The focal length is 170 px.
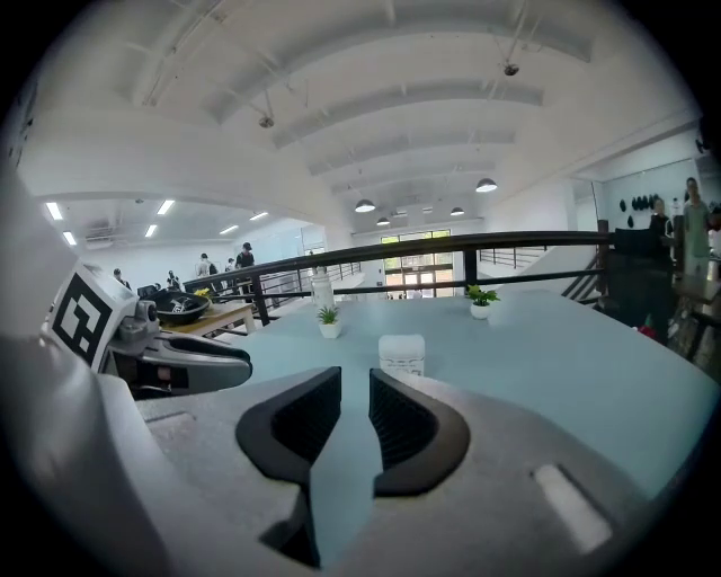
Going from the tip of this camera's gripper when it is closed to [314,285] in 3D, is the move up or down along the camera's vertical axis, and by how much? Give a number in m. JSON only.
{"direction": "up", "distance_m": 0.050}

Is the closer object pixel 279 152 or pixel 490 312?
pixel 490 312

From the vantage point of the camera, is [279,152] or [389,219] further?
[389,219]

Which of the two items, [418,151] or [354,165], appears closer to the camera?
[418,151]

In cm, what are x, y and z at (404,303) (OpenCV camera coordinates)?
(20.8, 7.9, 69.9)

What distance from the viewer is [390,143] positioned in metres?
3.291

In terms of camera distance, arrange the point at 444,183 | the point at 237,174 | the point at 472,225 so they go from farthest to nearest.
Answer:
the point at 472,225 > the point at 444,183 > the point at 237,174

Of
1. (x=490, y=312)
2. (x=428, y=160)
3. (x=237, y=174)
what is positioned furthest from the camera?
(x=428, y=160)

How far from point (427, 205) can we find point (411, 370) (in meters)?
6.661

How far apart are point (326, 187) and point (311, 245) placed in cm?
198.2

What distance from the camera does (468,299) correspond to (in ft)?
2.045

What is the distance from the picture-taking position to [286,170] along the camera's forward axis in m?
3.546

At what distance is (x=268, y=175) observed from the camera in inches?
123.72

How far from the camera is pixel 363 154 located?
3688mm

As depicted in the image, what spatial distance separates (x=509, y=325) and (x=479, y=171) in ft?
18.880

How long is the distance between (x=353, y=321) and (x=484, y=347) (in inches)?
15.61

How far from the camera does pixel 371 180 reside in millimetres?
4738

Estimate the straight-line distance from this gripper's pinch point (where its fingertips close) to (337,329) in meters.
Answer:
0.371

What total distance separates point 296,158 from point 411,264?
5393 millimetres

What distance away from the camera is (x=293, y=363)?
364 mm

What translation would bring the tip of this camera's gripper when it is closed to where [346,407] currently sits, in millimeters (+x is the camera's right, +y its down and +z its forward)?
(-7, 135, 123)

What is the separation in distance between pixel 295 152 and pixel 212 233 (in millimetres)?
4108

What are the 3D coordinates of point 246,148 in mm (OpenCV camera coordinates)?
(-2119, -2654, 2447)

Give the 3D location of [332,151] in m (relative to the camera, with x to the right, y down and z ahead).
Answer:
(-0.547, -3.241, 3.526)

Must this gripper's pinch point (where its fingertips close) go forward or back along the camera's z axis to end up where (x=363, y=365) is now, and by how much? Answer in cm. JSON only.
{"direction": "forward", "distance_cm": 22.5}

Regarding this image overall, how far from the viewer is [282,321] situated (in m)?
0.665

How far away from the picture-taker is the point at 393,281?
708.6 centimetres
